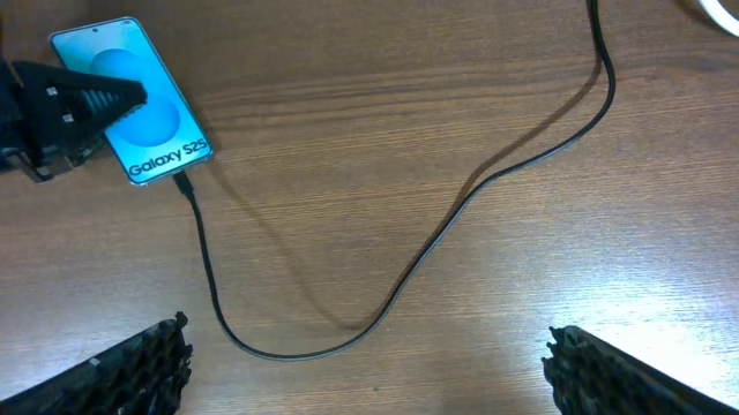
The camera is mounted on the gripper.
[INFO] tool tip to the phone at (162, 131) along axis: 9.5 in
[INFO] approach-axis distance from the jaw tips to the charger at (432, 243): 7.9 in
[INFO] the phone at (162, 131) offset left or right of the jaws: 6.9 in to the left
[INFO] the charger at (432, 243) lateral offset from jaws: 2.1 in to the right
